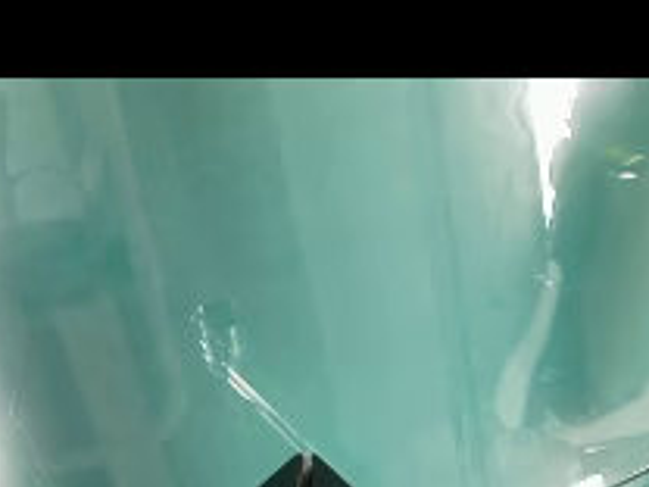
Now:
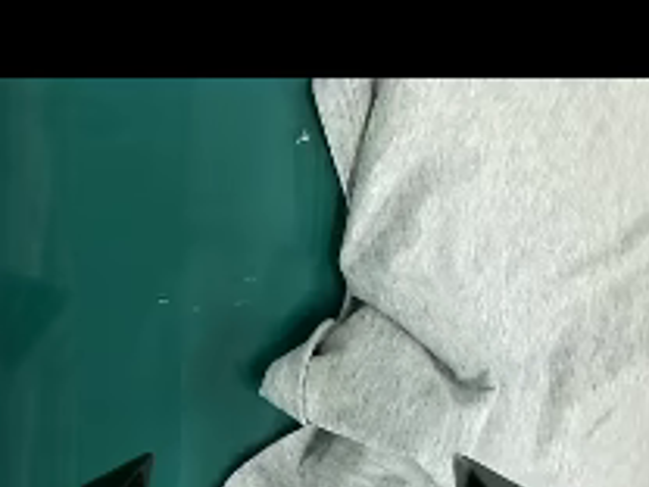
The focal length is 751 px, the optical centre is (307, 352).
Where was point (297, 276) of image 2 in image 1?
out of view
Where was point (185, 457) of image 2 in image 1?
out of view
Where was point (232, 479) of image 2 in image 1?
out of view
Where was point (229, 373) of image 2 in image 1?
out of view
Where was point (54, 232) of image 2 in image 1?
out of view
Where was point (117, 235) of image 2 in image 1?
out of view
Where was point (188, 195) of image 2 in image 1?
out of view
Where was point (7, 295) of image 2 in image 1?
out of view
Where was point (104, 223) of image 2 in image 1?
out of view
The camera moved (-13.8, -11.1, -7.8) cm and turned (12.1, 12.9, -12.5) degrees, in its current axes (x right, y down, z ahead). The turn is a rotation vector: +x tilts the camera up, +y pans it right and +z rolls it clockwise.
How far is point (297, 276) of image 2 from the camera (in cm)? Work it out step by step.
Same point in image 1: out of view, so can't triangulate
Depth by eye ~ 32.2 cm
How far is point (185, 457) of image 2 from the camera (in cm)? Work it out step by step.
Same point in image 1: out of view, so can't triangulate
Depth by eye ~ 31.1 cm
